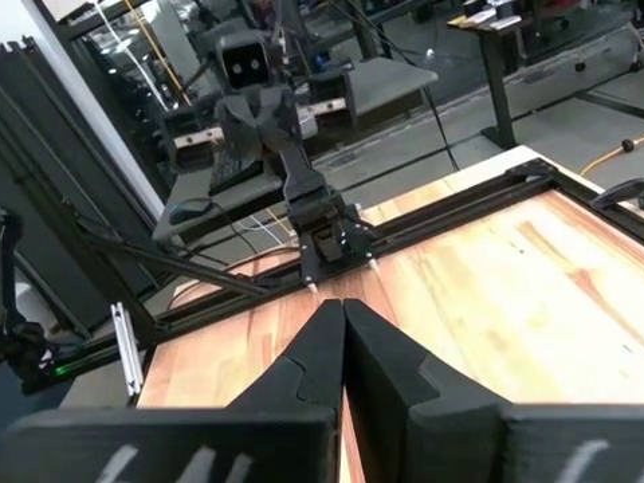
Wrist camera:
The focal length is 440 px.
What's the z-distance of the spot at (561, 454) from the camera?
The camera sees the spot at (561, 454) at a depth of 0.04 meters.
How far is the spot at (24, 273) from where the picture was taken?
In this image, the depth of the spot at (24, 273) is roughly 2.50 meters.
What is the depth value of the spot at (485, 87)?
The spot at (485, 87) lies at roughly 3.64 meters from the camera.
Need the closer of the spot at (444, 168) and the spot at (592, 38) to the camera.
Depth-wise, of the spot at (444, 168) and the spot at (592, 38), the nearer is the spot at (444, 168).
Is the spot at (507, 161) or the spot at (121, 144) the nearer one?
Comparing the spot at (507, 161) and the spot at (121, 144), the smaller distance from the camera belongs to the spot at (507, 161).
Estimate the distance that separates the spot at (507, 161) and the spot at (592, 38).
Going straight from the spot at (507, 161) to the spot at (592, 38) covers 3.67 meters.
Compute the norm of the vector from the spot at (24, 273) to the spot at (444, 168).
The distance of the spot at (24, 273) from the spot at (444, 168) is about 2.66 meters.
